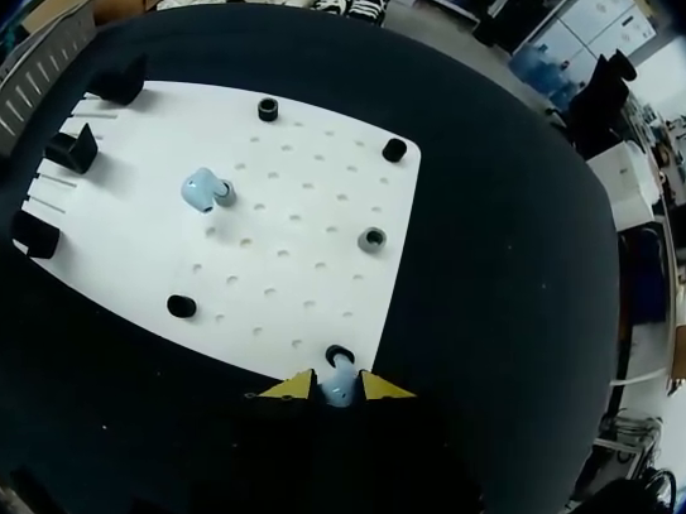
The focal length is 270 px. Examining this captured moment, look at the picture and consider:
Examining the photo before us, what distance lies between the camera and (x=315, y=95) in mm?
166

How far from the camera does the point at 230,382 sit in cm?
11.9

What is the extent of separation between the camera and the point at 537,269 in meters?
0.18

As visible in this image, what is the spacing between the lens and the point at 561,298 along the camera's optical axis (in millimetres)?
183

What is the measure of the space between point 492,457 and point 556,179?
0.28m

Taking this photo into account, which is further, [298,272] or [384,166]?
[384,166]

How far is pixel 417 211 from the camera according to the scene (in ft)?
0.53

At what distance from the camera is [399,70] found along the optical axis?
193 millimetres

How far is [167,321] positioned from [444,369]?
0.525 ft

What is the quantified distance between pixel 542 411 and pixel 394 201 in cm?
22.4

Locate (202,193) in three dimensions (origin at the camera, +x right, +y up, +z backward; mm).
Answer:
(-57, 27, -97)

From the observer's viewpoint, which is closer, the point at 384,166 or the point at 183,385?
the point at 183,385

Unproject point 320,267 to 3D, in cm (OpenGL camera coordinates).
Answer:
(-1.1, -0.5, -13.4)

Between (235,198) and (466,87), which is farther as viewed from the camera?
(466,87)

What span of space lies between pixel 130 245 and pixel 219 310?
6.6 centimetres

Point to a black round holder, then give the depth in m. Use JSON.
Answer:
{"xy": [340, 355], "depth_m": 0.114}

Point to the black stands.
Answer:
(70,149)

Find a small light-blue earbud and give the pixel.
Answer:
(335, 394)

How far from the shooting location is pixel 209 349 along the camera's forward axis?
11.4 centimetres

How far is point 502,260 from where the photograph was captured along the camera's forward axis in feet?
0.56
